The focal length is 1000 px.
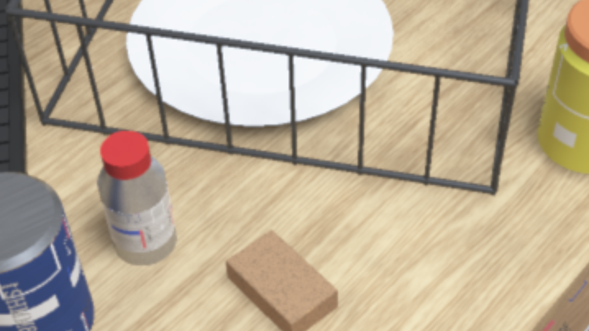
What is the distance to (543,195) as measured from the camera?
28.26 inches

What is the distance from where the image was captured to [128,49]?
0.81 m

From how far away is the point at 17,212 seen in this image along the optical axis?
57.7cm

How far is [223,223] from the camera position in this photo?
2.325 ft

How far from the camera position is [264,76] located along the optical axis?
804mm

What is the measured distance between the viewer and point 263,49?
665 millimetres

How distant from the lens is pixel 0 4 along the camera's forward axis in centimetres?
85.0

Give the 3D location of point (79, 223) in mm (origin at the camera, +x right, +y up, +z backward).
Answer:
(-150, -41, -712)

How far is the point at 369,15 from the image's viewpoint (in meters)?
0.84

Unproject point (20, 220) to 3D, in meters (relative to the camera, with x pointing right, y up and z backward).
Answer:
(-0.153, -0.031, -0.573)

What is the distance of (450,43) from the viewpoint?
0.83 meters

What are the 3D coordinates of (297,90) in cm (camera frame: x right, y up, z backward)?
(0.3, 5.8, -78.8)
